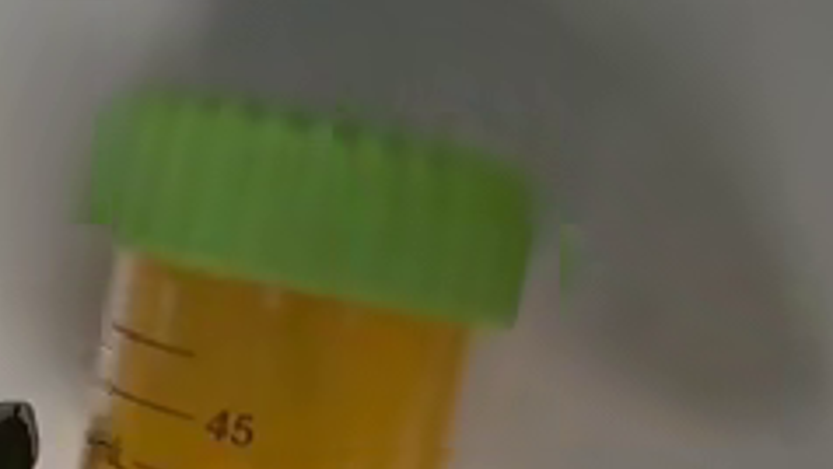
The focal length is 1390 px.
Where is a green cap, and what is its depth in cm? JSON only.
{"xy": [246, 190], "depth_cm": 10.3}
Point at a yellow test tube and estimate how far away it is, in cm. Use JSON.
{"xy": [309, 260], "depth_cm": 10.3}
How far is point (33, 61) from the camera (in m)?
0.132
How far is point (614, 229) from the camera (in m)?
0.121
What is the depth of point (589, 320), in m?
0.122
